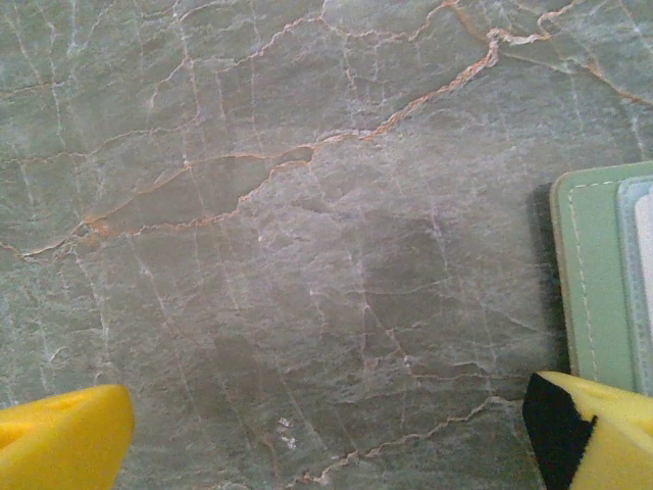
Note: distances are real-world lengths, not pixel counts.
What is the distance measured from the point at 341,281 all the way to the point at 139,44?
9.3 centimetres

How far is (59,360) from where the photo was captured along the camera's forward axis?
123 millimetres

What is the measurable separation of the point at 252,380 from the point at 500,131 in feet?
0.304

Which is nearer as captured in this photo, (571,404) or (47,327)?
(571,404)

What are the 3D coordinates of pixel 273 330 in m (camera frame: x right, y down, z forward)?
(-0.013, 0.023, 0.110)

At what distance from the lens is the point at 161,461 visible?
0.115m

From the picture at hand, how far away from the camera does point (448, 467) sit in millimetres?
101

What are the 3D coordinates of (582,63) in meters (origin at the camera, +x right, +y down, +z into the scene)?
(0.064, -0.044, 0.097)

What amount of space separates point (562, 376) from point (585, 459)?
18mm

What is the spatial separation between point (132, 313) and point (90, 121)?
0.198ft

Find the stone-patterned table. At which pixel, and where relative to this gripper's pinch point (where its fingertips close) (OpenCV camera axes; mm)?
(255, 204), offset (-20, -46, 18)

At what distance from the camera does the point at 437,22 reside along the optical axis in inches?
4.08

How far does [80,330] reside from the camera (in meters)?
0.121

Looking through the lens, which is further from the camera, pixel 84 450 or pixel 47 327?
pixel 47 327

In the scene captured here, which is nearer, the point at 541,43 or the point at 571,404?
the point at 571,404

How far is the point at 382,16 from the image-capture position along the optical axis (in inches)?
4.19

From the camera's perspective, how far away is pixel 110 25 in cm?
12.2

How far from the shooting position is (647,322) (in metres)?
0.089
